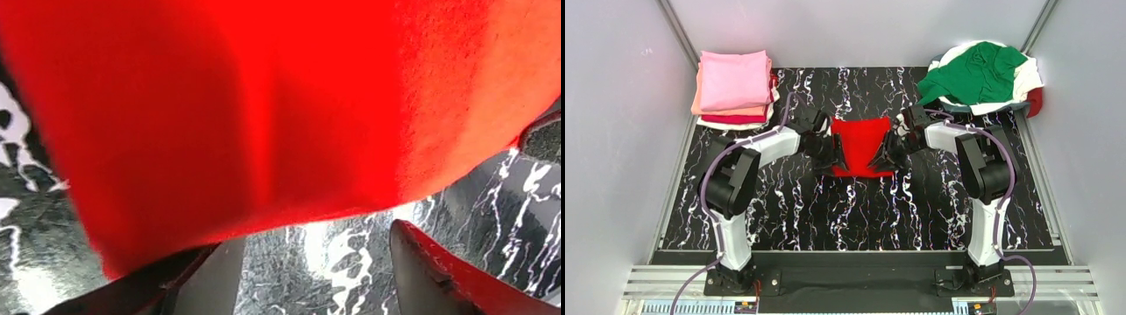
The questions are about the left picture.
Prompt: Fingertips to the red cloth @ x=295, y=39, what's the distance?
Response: The red cloth @ x=295, y=39 lies roughly 6.3 centimeters from the fingertips.

